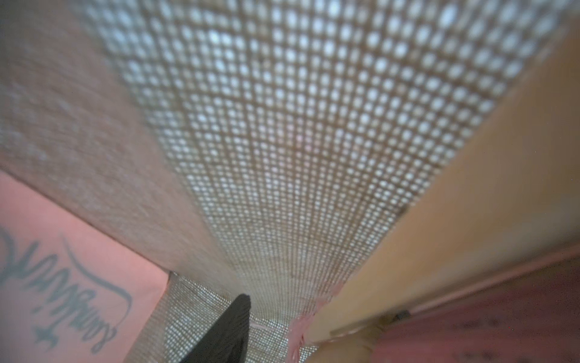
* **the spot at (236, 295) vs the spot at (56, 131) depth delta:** 15.2 centimetres
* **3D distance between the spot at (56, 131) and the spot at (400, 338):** 12.9 centimetres
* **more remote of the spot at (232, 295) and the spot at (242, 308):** the spot at (232, 295)
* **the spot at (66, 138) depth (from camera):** 6.1 centimetres
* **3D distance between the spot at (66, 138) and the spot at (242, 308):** 7.9 centimetres
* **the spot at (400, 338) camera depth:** 7.5 centimetres
